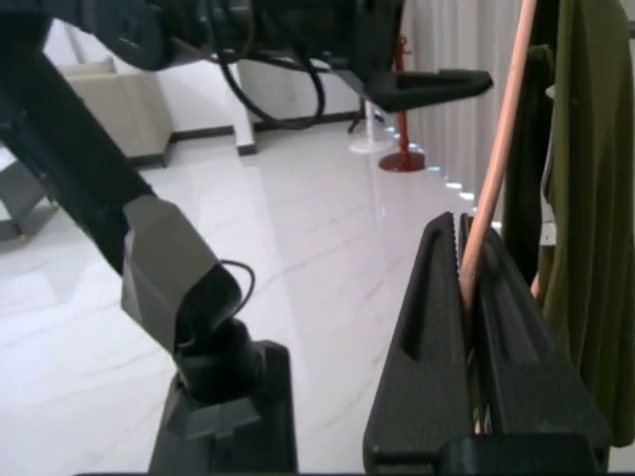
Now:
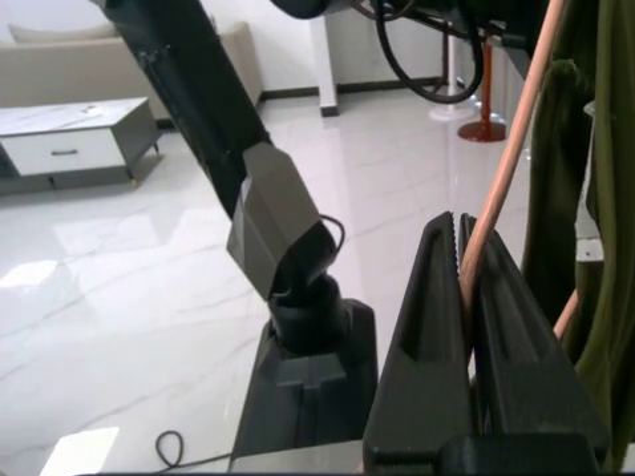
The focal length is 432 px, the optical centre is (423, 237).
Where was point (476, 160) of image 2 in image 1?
[399, 190]
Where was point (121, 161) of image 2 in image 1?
[6, 215]
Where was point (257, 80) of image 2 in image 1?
[166, 121]
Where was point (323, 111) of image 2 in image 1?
[240, 149]
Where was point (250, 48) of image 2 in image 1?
[156, 89]
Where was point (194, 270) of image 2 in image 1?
[101, 328]
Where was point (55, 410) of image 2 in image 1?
out of view
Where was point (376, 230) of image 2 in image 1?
[301, 267]
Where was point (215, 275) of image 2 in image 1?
[126, 331]
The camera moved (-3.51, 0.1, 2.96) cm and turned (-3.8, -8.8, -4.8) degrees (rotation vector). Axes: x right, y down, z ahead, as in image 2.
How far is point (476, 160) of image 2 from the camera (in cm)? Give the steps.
Same point in image 1: (399, 190)
Lens distortion: small
Corrected for the turn = (399, 190) rotated by (3.8, 8.8, 4.8) degrees = (471, 161)
Disparity in x = 471 - 476 = -5 px, too small to triangulate
Depth ≈ 275.8 cm
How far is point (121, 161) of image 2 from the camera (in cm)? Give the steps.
Same point in image 1: (6, 215)
Lens distortion: too large to triangulate
Depth ≈ 266.9 cm
